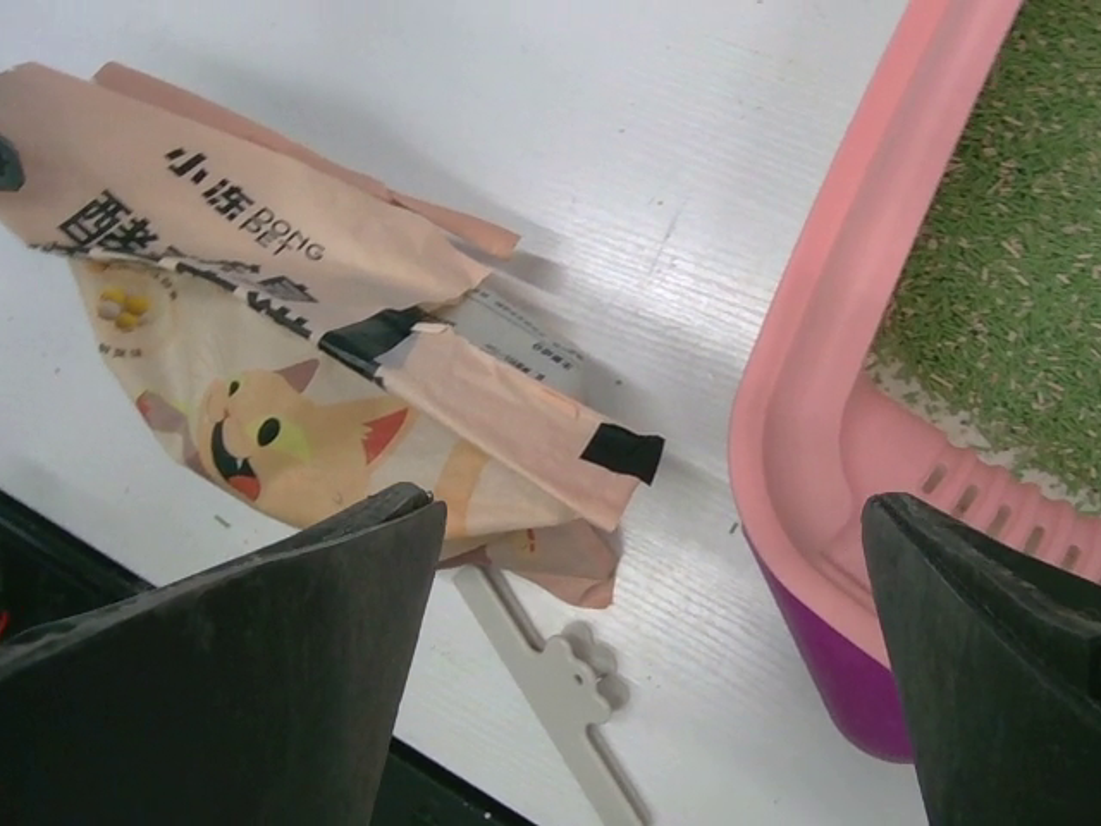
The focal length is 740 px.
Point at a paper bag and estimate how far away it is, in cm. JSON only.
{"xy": [279, 291], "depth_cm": 25.0}
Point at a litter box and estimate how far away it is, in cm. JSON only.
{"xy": [831, 446], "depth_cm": 24.1}
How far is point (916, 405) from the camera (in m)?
0.324
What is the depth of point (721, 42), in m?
0.355
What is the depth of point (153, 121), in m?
0.274
